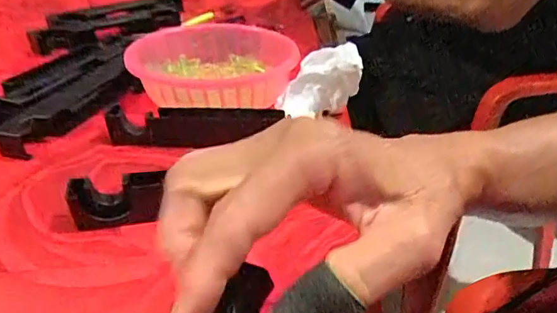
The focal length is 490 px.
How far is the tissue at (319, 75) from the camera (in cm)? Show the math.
Endpoints: (350, 42), (303, 116)
Real span ≈ 8.8 cm
Span in pixels = √((350 − 303)² + (116 − 42)²) = 88 px
Distance from the camera = focal length × real span / span in pixels = 490 × 8.8 / 88 = 49.0 cm
